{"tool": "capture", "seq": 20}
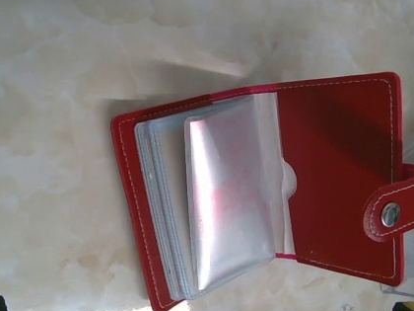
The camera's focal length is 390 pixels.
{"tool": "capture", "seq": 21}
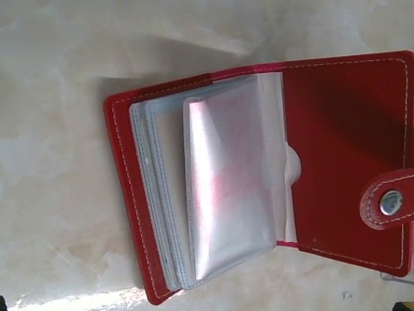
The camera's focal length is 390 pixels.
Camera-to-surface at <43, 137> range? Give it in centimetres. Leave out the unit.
15.7
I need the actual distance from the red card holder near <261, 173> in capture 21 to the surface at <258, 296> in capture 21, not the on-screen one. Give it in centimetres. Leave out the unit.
8.7
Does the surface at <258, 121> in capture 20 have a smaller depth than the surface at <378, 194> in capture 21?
Nope
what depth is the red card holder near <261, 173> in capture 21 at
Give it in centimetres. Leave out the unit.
19.9
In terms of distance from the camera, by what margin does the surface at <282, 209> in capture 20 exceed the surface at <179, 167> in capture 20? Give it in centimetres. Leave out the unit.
3.0
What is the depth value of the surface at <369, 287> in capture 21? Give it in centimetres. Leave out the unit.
30.2
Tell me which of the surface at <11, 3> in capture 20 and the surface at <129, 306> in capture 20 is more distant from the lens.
surface at <129, 306> in capture 20
